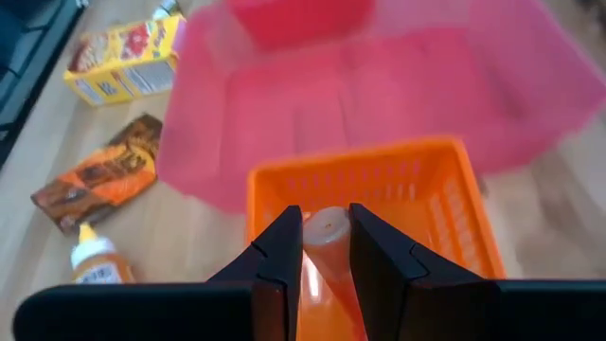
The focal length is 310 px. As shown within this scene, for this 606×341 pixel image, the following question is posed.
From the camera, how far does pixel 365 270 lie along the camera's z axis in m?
0.083

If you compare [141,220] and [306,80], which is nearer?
[141,220]

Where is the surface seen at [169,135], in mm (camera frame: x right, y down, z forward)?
(-87, -21, 203)

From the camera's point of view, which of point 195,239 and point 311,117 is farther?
point 311,117

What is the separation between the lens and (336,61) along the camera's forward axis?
0.298 m

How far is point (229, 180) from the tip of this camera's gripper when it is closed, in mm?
87

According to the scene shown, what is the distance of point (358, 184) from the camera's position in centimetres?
18.2

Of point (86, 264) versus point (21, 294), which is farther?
point (21, 294)

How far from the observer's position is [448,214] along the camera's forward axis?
174 millimetres

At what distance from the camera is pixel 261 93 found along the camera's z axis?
0.981ft

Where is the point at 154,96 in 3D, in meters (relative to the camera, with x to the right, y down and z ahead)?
(-0.158, -0.078, 0.332)

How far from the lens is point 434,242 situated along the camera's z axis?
19.0 cm

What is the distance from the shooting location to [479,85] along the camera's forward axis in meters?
0.247

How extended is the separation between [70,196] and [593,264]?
14.27 inches

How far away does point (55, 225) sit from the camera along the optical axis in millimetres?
270

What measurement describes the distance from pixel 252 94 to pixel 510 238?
0.240 m

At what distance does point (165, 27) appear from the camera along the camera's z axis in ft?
1.051

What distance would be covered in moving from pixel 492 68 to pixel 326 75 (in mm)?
139

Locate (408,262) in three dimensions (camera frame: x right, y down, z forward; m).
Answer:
(0.023, 0.020, 0.065)

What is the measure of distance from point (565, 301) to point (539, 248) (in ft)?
0.611

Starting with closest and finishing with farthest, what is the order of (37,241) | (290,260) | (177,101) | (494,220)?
(290,260) → (494,220) → (177,101) → (37,241)

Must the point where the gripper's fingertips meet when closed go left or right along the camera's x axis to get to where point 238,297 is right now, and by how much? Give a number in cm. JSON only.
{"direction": "left", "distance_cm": 1.8}

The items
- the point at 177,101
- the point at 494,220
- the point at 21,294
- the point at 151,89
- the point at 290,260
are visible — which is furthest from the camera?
the point at 151,89

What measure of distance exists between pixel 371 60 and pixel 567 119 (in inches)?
6.72

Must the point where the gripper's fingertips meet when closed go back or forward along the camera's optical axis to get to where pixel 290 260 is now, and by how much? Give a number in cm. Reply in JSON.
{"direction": "back", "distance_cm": 4.0}

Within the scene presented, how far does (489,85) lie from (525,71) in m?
0.032

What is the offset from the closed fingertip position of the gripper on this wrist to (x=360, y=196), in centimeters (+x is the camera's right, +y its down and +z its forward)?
(2.7, -0.1, 8.4)
